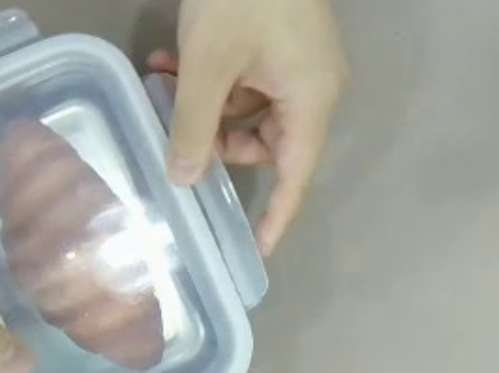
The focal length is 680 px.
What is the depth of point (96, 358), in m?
0.371
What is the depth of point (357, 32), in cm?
37.7
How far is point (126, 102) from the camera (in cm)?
31.0
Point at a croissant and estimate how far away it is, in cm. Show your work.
Location: (81, 244)
Opposite edges: (22, 121), (112, 361)
Size in pixels = √((112 - 22)² + (361 - 121)²) = 256 px
Actual size ≈ 13.0 cm
Depth = focal length × actual size / size in pixels = 680 × 13.0 / 256 = 34.5 cm
